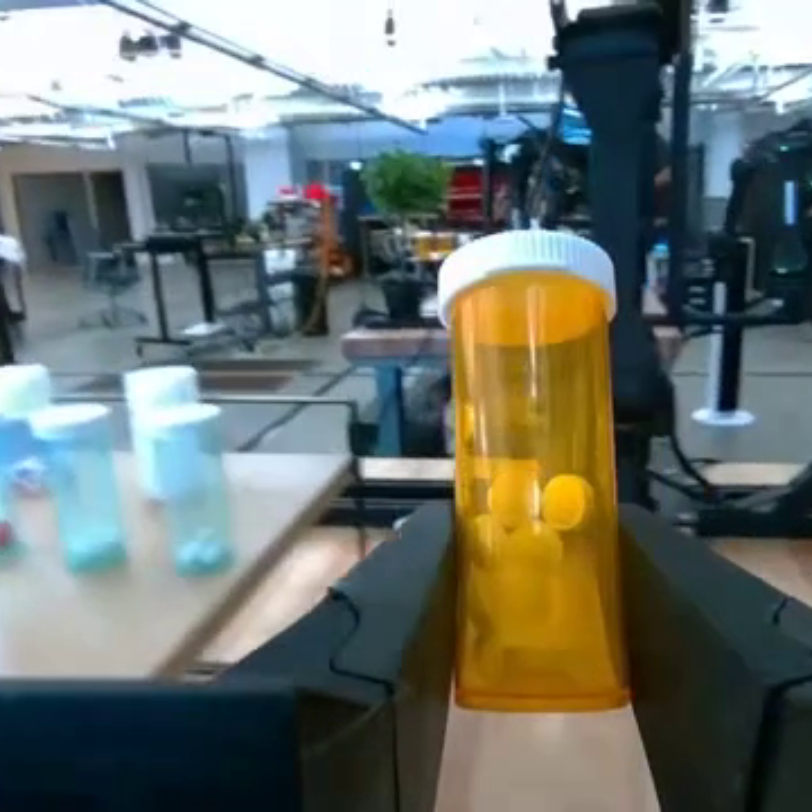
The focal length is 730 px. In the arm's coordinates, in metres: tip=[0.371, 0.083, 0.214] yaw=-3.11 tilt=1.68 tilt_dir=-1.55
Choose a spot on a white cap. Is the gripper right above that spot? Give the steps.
White cap: at (515, 251)
Spot straight below the gripper: (546, 539)
Error right in the picture ≈ -0.003 m
Error up in the picture ≈ 0.002 m
Picture right, in the arm's axes = (cos(yaw), sin(yaw)) = (cos(-3.11), sin(-3.11)) = (-1.000, -0.032)
Picture up, in the arm's axes = (-sin(yaw), cos(yaw)) = (0.032, -1.000)
Move = error right × picture right + error up × picture up = -0.003 × (-1.000, -0.032) + 0.002 × (0.032, -1.000) = (0.003, -0.002) m
New position = tip + move = (0.371, 0.083) + (0.003, -0.002) = (0.374, 0.081) m
Distance to move = √(0.003² + (-0.002)²) = 0.004 m
Lined up (within 0.02 m)? 0.004 < 0.02, so yes
